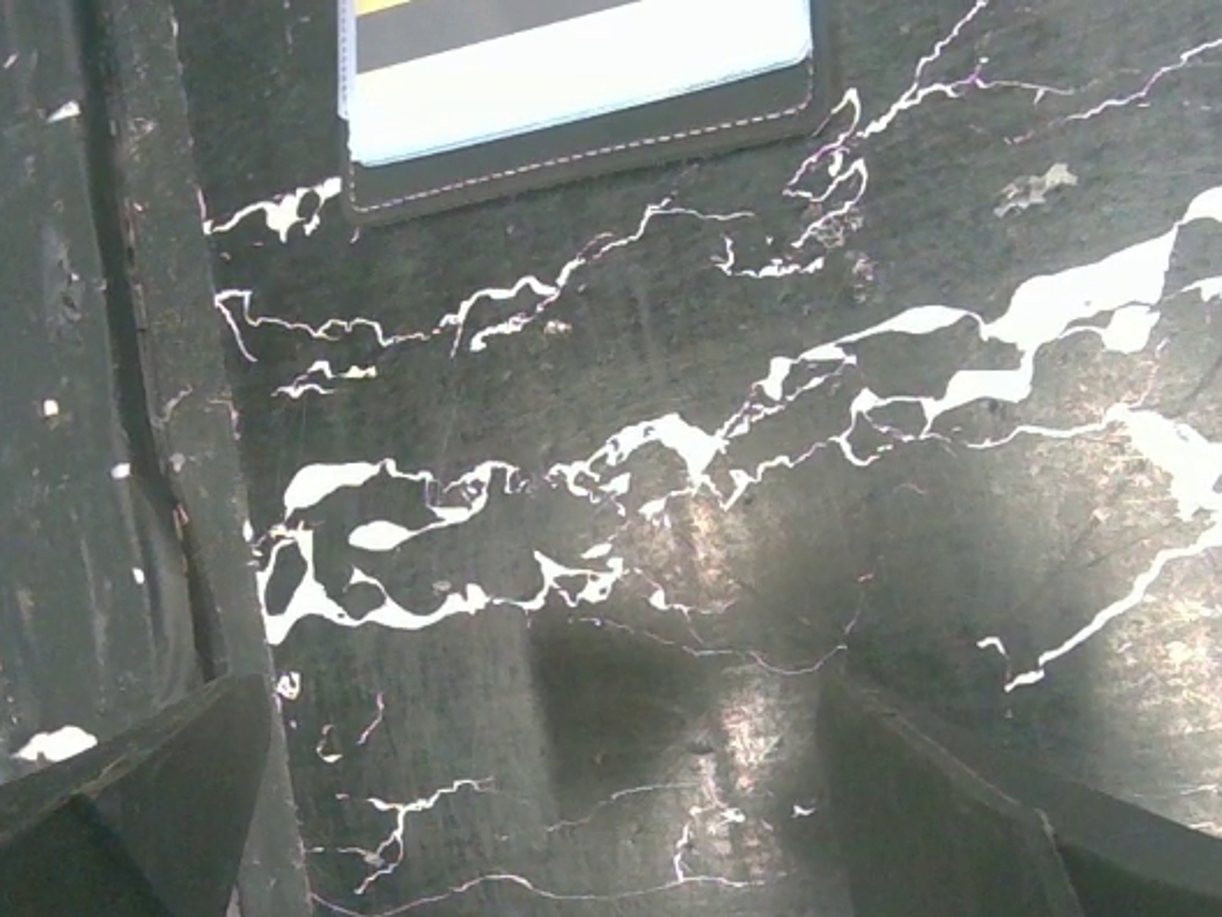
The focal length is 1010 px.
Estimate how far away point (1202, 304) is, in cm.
16.4
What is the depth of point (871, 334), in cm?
18.3
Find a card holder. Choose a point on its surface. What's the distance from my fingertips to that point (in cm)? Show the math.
Where the fingertips would meet: pixel (539, 695), depth ≈ 14.9 cm
Card holder: pixel (466, 126), depth ≈ 20.2 cm
Forward = object depth − fingertip depth = 20.2 − 14.9 = 5.3 cm
Right of the fingertips ≈ -1.6 cm
Down from the fingertips ≈ -10.8 cm
Distance = √(forward² + right² + down²) = √(5.3² + (-1.6)² + (-10.8)²) = 12.1 cm
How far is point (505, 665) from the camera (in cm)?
21.3
